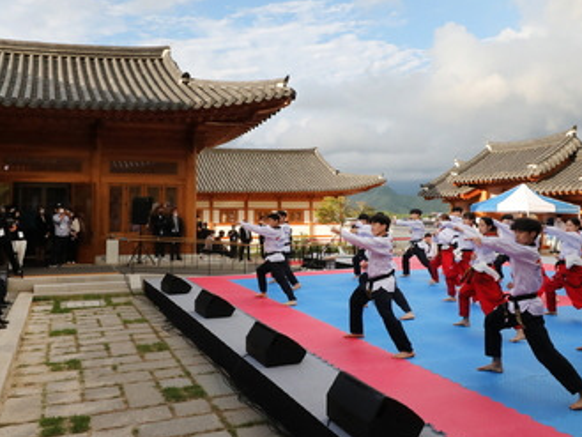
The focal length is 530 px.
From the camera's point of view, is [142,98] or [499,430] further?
[142,98]

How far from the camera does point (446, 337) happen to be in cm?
705

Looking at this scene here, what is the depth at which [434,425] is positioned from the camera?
4072mm

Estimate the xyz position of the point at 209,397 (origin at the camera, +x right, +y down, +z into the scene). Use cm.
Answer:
(-78, 169, 513)

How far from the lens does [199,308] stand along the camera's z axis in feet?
23.7

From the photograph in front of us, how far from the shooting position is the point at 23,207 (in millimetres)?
13148

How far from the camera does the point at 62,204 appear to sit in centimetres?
1361

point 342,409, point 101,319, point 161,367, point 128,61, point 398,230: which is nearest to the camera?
point 342,409

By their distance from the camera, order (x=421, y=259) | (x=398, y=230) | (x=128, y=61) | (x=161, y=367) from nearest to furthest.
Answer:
(x=161, y=367) < (x=421, y=259) < (x=128, y=61) < (x=398, y=230)

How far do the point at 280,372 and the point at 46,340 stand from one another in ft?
12.9

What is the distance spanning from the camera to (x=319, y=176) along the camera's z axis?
106ft

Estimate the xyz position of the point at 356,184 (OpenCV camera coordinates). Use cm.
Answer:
(381, -203, 3078)

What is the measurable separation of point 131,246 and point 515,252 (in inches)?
426

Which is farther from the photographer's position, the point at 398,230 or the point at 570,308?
the point at 398,230

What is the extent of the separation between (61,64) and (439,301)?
13335mm

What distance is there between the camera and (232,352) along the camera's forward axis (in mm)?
5522

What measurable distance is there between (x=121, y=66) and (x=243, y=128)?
5344 millimetres

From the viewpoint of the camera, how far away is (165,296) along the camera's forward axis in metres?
8.73

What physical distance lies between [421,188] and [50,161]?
25266 millimetres

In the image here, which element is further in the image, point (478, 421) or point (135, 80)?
point (135, 80)

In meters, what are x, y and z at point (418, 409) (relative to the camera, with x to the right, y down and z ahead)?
(1.05, 1.56, 4.46)

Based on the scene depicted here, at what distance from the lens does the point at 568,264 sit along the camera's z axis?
25.1 feet

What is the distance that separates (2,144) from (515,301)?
12.1 metres
